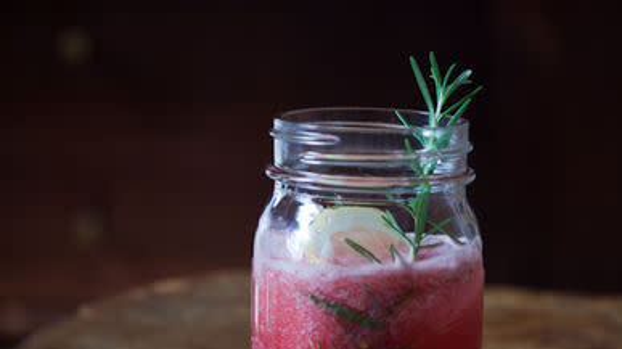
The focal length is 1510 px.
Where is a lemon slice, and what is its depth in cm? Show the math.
Position in the image: (351, 237)
Endpoints: (311, 237), (401, 237)
Apparent span = 401 - 311 = 90 px
Real span ≈ 2.9 cm
Distance from the camera = focal length · real span / apparent span = 1510 · 2.9 / 90 = 48.7 cm
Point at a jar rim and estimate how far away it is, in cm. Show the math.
Position in the image: (365, 147)
Endpoints: (274, 145), (470, 150)
Apparent span = √((470 - 274)² + (150 - 145)²) = 196 px
Real span ≈ 6.5 cm
Distance from the camera = focal length · real span / apparent span = 1510 · 6.5 / 196 = 50.1 cm
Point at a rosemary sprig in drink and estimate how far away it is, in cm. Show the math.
Position in the image: (426, 158)
Endpoints: (394, 259), (454, 63)
Apparent span = √((454 - 394)² + (259 - 63)²) = 205 px
Real span ≈ 6.8 cm
Distance from the camera = focal length · real span / apparent span = 1510 · 6.8 / 205 = 50.1 cm
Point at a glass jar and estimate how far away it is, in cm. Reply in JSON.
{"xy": [367, 307], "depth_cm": 49.0}
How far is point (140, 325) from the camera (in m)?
0.708
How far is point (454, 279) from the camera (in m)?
0.503
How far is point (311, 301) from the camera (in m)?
0.495
